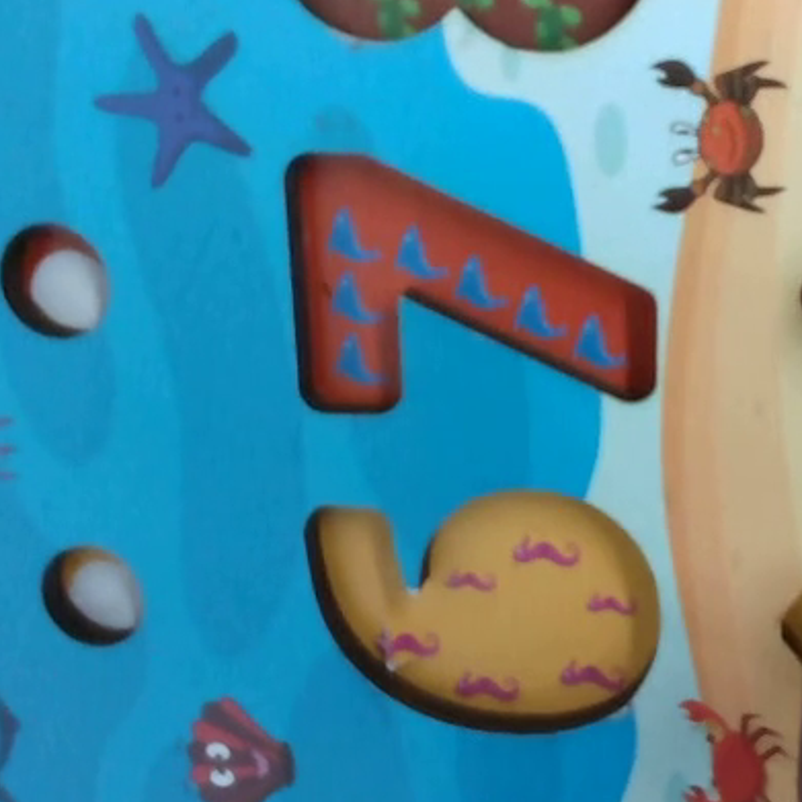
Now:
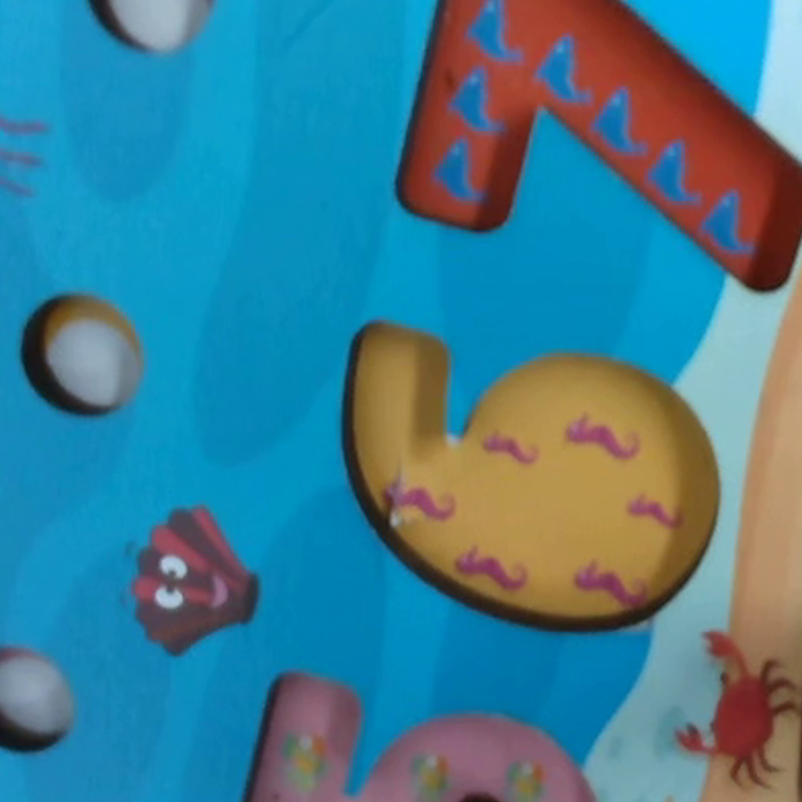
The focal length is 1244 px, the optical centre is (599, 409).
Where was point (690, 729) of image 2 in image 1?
[694, 789]
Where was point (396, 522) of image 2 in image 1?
[393, 667]
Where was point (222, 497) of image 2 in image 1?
[240, 684]
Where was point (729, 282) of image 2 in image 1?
[604, 399]
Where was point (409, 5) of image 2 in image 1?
[268, 240]
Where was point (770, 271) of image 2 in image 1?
[641, 378]
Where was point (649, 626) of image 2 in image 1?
[630, 709]
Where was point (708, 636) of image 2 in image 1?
[685, 705]
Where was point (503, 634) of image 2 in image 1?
[507, 744]
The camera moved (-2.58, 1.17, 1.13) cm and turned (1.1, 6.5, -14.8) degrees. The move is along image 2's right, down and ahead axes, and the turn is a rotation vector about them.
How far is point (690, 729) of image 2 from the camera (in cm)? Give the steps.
Same point in image 1: (694, 789)
Lens distortion: small
Corrected for the turn = (694, 789) rotated by (-1.1, -6.5, 14.8) degrees = (450, 809)
Shift in x = 450 − 690 = -240 px
Pixels from centre = 450 − 599 = -149 px
Depth = (focal length × move right − pixels from centre × move ahead) / shift = (1244 × (-2.58) − (-149) × 1.13) / (-240) = (-3209.52 − (-168.37)) / (-240) = -3041.15 / (-240) = 12.7 cm
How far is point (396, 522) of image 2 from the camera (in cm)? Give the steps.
Same point in image 1: (393, 667)
Lens distortion: small
Corrected for the turn = (393, 667) rotated by (-1.1, -6.5, 14.8) degrees = (180, 618)
Shift in x = 180 − 396 = -216 px
Pixels from centre = 180 − 599 = -419 px
Depth = (focal length × move right − pixels from centre × move ahead) / shift = (1244 × (-2.58) − (-419) × 1.13) / (-216) = (-3209.52 − (-473.47)) / (-216) = -2736.05 / (-216) = 12.7 cm
